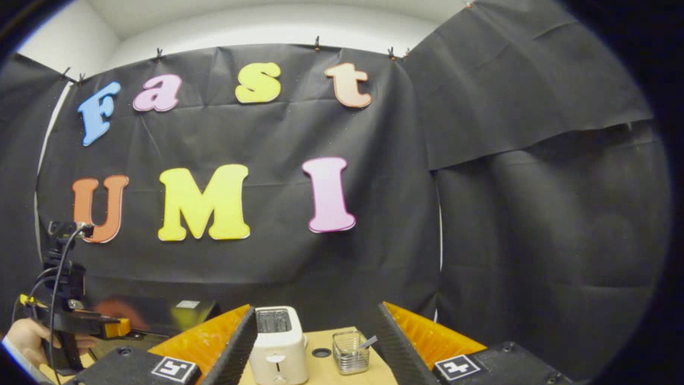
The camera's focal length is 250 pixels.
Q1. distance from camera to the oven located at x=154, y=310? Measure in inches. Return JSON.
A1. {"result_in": 15.2}

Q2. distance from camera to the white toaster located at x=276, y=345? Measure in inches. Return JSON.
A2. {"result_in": 14.9}

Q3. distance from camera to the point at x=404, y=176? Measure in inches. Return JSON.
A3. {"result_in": 38.5}

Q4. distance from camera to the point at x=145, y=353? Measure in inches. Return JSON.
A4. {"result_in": 1.9}

